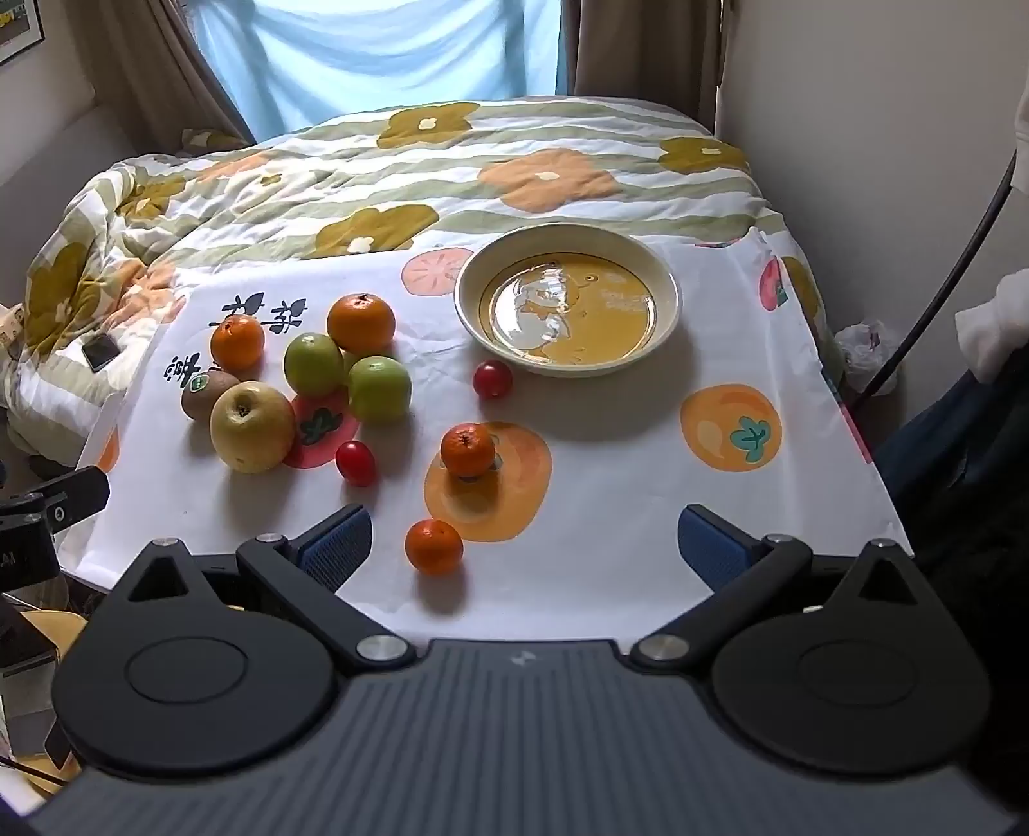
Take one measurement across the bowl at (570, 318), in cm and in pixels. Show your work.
Real span ≈ 19.8 cm
Edge pixels: (454, 291), (680, 309)
Span in pixels = √((680 − 454)² + (309 − 291)²) = 227 px
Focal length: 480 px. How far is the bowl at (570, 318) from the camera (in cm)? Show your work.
Distance from the camera = focal length × real span / span in pixels = 480 × 19.8 / 227 = 41.9 cm
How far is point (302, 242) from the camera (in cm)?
87.9
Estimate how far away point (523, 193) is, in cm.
90.0
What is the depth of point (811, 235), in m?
0.955
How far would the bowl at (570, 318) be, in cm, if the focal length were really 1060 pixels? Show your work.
Distance from the camera = focal length × real span / span in pixels = 1060 × 19.8 / 227 = 92.5 cm
